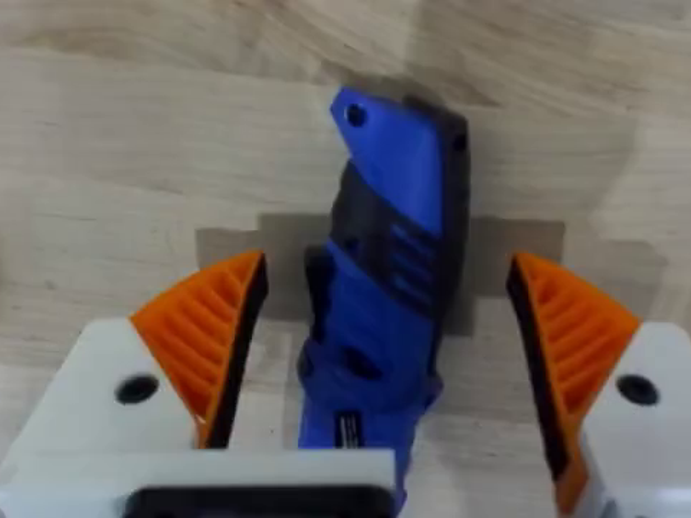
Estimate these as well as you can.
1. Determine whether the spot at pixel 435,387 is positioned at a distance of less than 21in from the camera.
Yep.
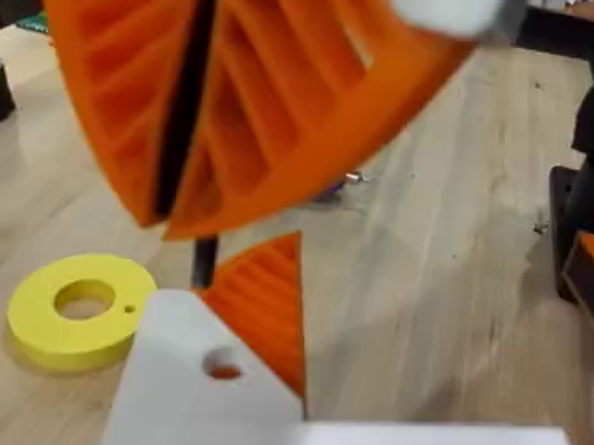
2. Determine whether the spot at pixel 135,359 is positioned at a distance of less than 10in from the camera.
Yep.
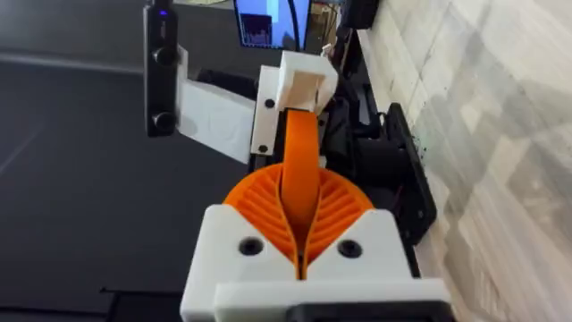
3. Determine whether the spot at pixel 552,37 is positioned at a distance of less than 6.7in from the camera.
Nope.
